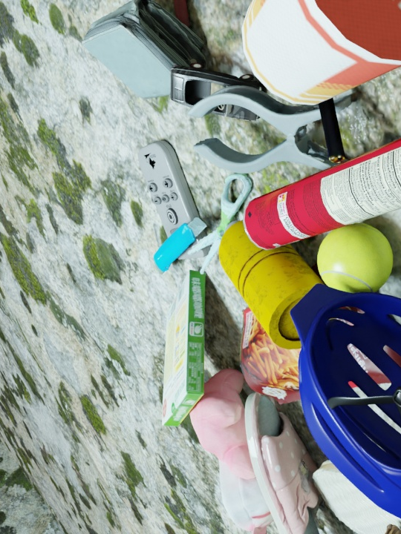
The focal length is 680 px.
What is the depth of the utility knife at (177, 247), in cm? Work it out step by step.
Edges: (201, 219), (156, 265)
True size parallel to the image plane ≈ 8.0 cm
Apparent size = √((201 − 156)² + (265 − 219)²) = 64 px
Depth = focal length × true size / apparent size = 680 × 8.0 / 64 = 85.0 cm
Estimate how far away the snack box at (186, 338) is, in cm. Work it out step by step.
Edges: (184, 278), (184, 419)
True size parallel to the image plane ≈ 18.3 cm
Apparent size = 419 − 278 = 141 px
Depth = focal length × true size / apparent size = 680 × 18.3 / 141 = 88.3 cm
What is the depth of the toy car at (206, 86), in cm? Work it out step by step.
Edges: (171, 76), (261, 88)
True size parallel to the image plane ≈ 8.8 cm
Apparent size = √((261 − 171)² + (88 − 76)²) = 91 px
Depth = focal length × true size / apparent size = 680 × 8.8 / 91 = 65.8 cm
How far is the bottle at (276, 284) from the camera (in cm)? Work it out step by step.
Edges: (221, 239), (300, 345)
True size parallel to the image plane ≈ 13.0 cm
Apparent size = √((300 − 221)² + (345 − 239)²) = 132 px
Depth = focal length × true size / apparent size = 680 × 13.0 / 132 = 67.0 cm
